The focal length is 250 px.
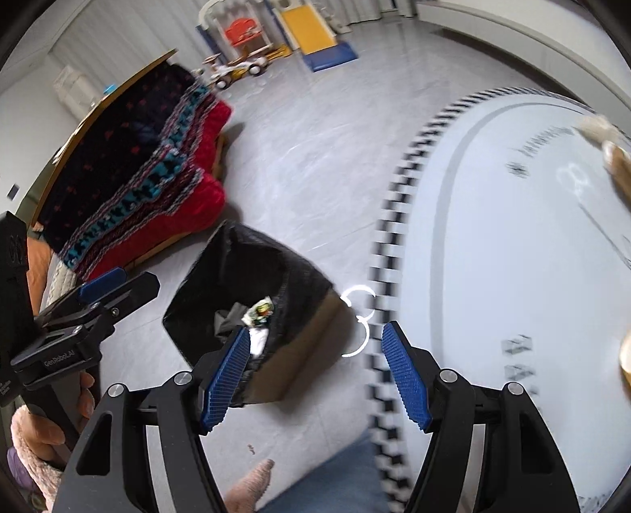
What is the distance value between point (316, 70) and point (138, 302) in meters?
1.87

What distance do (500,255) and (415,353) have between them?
15.2 cm

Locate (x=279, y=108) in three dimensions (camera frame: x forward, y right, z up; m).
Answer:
(1.265, -0.213, 0.882)

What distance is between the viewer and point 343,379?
0.54 metres

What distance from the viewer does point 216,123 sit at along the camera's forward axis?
1069 mm

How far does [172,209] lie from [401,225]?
73.4 centimetres

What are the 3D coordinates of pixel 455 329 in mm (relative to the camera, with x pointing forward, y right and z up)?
(161, 107, -54)

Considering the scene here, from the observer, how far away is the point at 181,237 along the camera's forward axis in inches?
37.00

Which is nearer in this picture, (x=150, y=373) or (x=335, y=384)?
(x=335, y=384)

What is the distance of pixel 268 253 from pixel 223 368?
45.8 cm

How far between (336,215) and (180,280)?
0.66m

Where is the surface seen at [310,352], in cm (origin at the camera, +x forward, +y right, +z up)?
(58.6, -1.3, -23.8)

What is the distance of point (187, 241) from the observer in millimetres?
972

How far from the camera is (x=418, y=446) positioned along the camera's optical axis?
0.417 ft

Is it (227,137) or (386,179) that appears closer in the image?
(386,179)

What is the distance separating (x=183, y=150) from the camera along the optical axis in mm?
782

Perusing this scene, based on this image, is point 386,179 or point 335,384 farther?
point 386,179

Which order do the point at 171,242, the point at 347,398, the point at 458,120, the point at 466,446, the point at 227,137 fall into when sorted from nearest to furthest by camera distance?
1. the point at 466,446
2. the point at 458,120
3. the point at 347,398
4. the point at 171,242
5. the point at 227,137

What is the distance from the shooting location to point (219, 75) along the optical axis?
176.8 cm

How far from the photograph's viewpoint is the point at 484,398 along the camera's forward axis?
2.43 inches

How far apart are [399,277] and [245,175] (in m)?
1.00

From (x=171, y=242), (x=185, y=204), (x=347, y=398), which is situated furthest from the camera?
(x=171, y=242)

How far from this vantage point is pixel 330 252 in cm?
71.4
